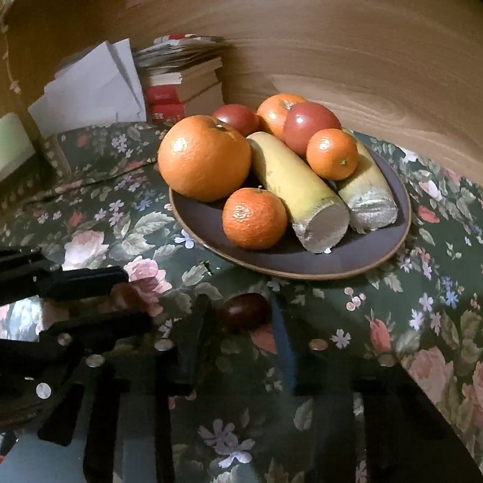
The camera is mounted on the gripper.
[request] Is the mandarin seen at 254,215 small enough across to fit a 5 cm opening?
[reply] yes
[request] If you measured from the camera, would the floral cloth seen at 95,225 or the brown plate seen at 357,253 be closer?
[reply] the brown plate
